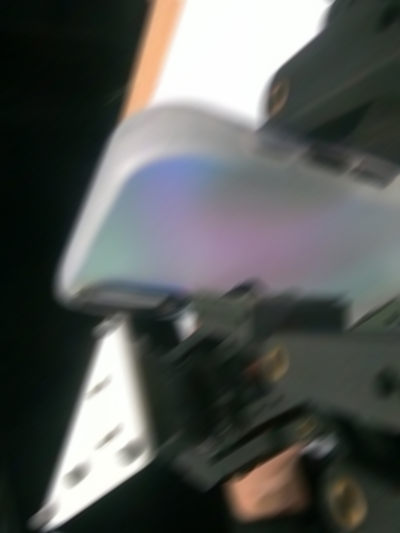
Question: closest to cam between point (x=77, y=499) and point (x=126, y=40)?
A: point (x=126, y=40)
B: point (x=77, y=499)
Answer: B

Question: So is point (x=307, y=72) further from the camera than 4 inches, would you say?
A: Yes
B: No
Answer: B

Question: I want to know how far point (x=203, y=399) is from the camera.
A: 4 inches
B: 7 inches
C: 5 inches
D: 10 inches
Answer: B

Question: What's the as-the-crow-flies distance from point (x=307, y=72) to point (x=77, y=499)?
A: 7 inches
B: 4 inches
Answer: A

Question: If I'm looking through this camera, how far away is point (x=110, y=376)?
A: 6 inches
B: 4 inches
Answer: A

